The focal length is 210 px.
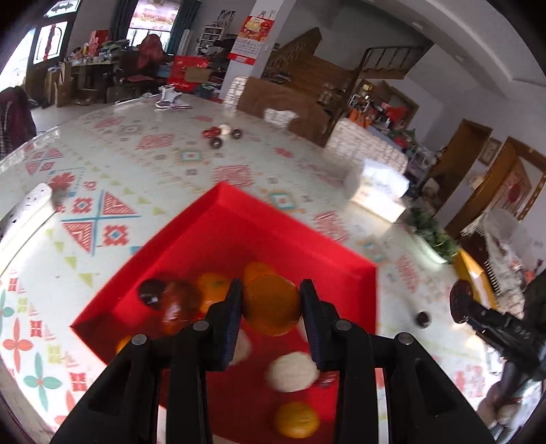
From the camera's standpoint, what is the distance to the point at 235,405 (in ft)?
0.389

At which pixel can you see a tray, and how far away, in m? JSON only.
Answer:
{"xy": [218, 218], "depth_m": 0.255}

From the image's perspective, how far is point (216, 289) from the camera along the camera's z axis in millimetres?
158

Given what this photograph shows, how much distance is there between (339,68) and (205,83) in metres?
2.959

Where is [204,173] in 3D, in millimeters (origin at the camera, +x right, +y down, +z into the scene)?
(-109, -92, 318)

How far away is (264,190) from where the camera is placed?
345 mm

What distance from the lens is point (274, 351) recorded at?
165mm

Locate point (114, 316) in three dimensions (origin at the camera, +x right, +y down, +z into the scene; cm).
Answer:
(-13.2, 7.2, 12.8)

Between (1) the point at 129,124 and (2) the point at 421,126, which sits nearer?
(1) the point at 129,124

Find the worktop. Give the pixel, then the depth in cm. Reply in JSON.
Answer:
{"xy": [143, 160], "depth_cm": 28.7}

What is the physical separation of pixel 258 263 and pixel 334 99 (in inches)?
142.24

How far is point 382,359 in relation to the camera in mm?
61

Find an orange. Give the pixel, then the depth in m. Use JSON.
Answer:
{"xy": [271, 305], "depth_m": 0.101}

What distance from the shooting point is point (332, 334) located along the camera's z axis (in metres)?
0.075

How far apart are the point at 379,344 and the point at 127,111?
67.4cm

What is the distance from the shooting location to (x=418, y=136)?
360.0cm

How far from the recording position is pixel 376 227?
16.09 inches

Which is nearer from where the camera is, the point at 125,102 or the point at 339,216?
the point at 339,216

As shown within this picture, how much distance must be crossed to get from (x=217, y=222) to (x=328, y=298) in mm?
160

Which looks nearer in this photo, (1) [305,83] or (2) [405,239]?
(2) [405,239]
